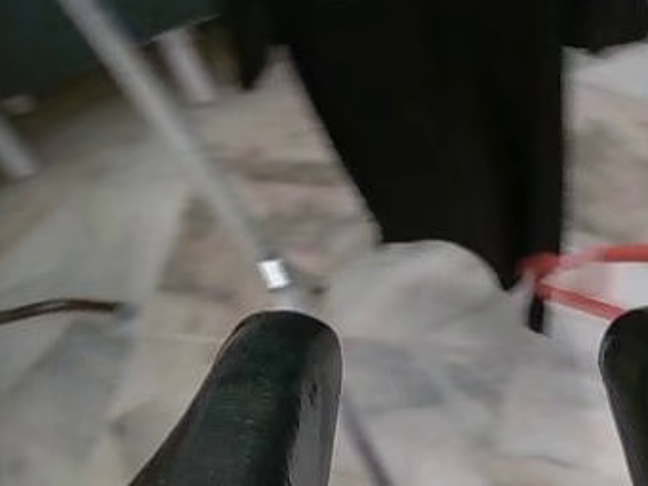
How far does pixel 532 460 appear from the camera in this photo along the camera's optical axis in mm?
906

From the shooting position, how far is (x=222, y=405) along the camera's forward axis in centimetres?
7.2

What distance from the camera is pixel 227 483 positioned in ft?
0.203

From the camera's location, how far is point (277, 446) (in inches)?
2.63

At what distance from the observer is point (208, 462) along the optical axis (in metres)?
0.064

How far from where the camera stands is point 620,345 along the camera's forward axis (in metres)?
0.094

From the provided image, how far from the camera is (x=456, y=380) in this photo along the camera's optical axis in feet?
3.321

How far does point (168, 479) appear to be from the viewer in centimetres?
6.4

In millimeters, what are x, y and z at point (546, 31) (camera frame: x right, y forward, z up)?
(174, 600, 165)

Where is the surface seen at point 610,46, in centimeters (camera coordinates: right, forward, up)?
(22.5, 59.5, 15.4)

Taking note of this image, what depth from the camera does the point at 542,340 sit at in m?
1.008
